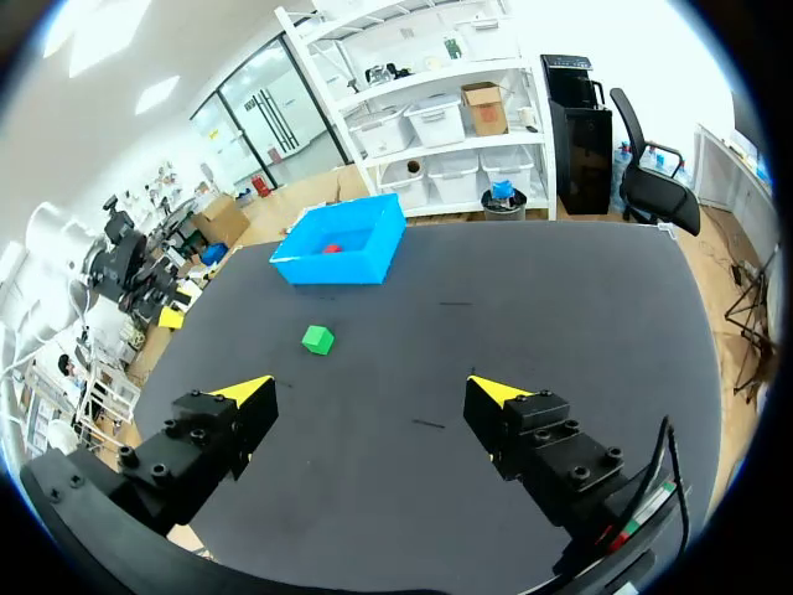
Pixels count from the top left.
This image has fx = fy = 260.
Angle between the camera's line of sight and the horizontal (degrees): 46
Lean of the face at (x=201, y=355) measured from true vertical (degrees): 90
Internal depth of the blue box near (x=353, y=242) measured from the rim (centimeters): 6.9
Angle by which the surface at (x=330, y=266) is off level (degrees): 88
